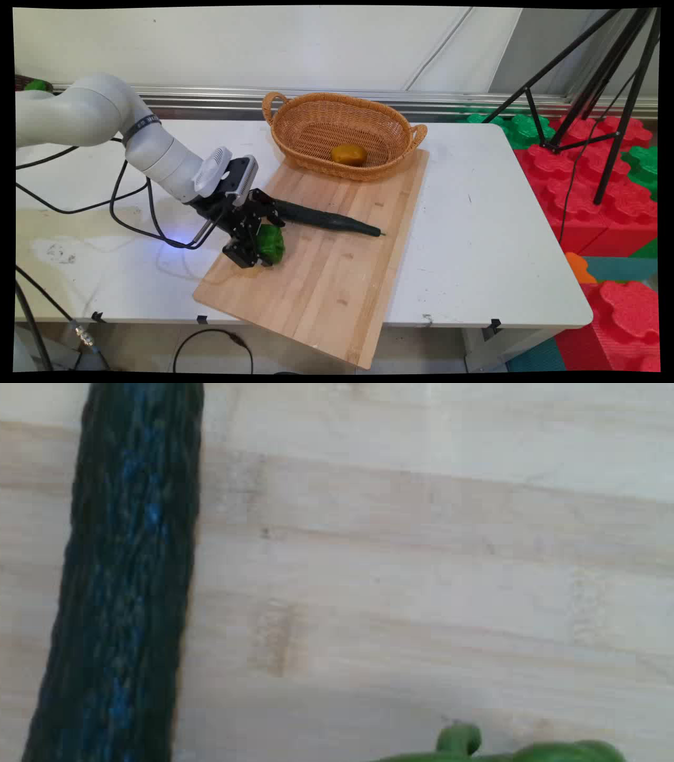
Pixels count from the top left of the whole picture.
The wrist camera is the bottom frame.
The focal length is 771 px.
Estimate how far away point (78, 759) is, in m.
0.180
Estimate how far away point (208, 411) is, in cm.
24.8
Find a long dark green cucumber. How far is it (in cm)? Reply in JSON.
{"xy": [109, 680], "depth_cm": 18.9}
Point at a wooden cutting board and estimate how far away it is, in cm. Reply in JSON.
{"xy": [454, 553], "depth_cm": 22.7}
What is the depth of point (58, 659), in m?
0.195
